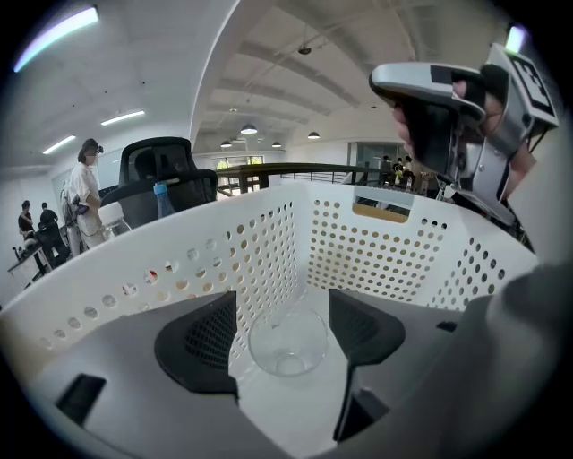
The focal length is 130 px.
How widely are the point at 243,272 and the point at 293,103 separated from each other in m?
6.184

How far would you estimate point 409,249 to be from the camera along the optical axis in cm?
14.9

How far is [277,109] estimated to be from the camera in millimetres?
4666

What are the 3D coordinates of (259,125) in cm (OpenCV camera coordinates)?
(-122.0, -482.2, 561.3)

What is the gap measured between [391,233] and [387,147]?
7466mm

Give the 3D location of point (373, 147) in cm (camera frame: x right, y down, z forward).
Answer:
(419.7, -368.8, 516.6)

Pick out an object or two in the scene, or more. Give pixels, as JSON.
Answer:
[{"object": "clear glass cup", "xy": [288, 341]}]

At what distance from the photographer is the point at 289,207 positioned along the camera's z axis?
0.643ft

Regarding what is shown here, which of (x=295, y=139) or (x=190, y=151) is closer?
(x=190, y=151)

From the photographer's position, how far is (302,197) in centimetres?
21.0

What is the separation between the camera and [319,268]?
24.2 cm

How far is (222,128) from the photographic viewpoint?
208.32 inches

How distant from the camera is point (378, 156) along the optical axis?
206.06 inches

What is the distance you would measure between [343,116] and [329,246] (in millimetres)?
6996

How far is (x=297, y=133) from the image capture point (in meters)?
6.069

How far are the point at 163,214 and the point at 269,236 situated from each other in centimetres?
27.3

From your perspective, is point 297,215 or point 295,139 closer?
point 297,215

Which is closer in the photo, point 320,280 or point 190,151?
point 320,280
